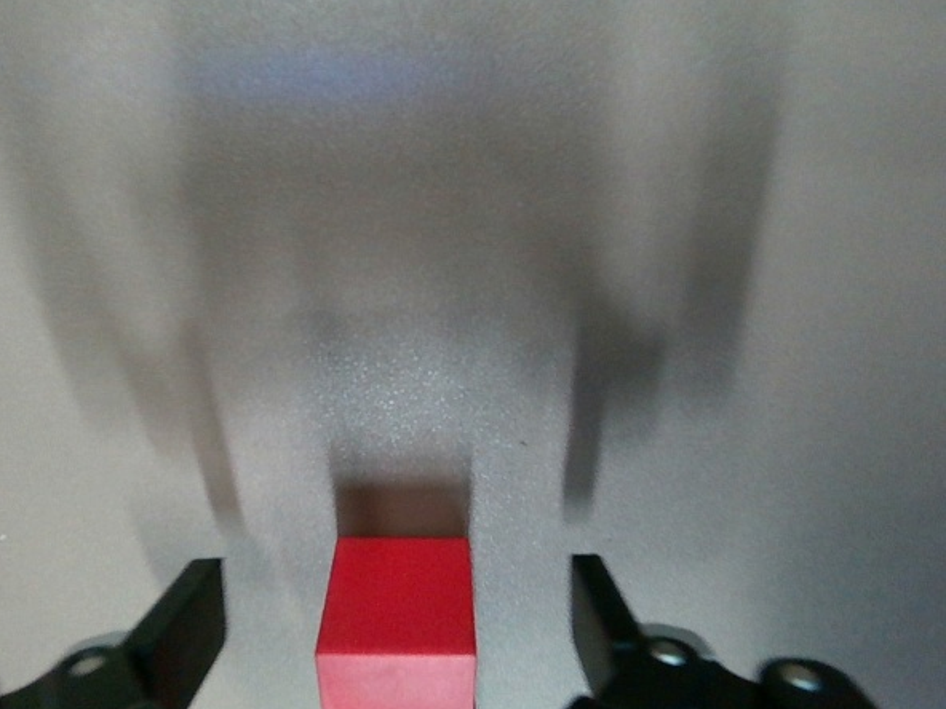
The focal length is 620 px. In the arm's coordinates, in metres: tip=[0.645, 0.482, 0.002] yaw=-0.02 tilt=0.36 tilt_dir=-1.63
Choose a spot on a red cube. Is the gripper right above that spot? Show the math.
Red cube: pixel (397, 644)
Spot straight below the gripper: (397, 569)
Gap right in the image ~ 0.002 m
Gap up in the image ~ 0.010 m (measured parallel to the ground, though from here the point appears below the landing spot)
Image right, in the arm's axes = (cos(yaw), sin(yaw)) = (cos(-0.02), sin(-0.02)) = (1.000, -0.020)
Image up, in the arm's axes = (-sin(yaw), cos(yaw)) = (0.020, 1.000)
Move = gap right * image right + gap up * image up = 0.002 * (1.000, -0.020) + 0.010 * (0.020, 1.000) = (0.002, 0.010) m
Target = tip + move = (0.645, 0.482) + (0.002, 0.010) = (0.647, 0.492) m
Distance to move = sqrt(0.002**2 + 0.010**2) = 0.010 m
Lined up (within 0.02 m)? 0.010 < 0.02, so yes
